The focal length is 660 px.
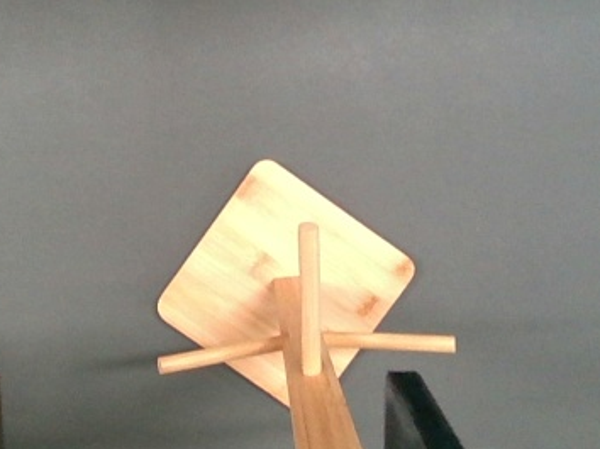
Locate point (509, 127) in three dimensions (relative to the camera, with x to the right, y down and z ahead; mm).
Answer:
(174, -82, 568)

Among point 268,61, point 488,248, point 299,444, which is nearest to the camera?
point 299,444

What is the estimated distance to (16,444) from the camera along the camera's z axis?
22.23 inches

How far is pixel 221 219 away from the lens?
0.541 metres

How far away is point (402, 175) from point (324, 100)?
0.091 metres

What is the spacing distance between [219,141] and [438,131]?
184 millimetres

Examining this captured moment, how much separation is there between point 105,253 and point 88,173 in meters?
0.070

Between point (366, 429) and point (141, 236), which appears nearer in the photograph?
point (141, 236)

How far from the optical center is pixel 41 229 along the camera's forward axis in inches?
21.39

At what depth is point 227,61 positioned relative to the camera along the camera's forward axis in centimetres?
54.0

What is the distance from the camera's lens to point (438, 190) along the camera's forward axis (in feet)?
1.867

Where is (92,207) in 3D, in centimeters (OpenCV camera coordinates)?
(-17.7, -1.4, 54.5)

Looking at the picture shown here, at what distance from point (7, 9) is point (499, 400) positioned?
1.759 feet

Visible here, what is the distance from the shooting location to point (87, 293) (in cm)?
55.4

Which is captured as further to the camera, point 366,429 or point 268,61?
point 366,429

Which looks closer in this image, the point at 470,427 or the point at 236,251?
the point at 236,251

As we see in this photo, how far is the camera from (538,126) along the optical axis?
1.871 feet

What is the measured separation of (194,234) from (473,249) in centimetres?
23.7

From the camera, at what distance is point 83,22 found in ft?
1.722

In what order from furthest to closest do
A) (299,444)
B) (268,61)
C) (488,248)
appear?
(488,248) > (268,61) > (299,444)

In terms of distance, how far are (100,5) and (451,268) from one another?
371mm

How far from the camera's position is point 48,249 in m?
0.546

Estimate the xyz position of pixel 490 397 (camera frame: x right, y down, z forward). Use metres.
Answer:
(0.160, 0.146, 0.595)
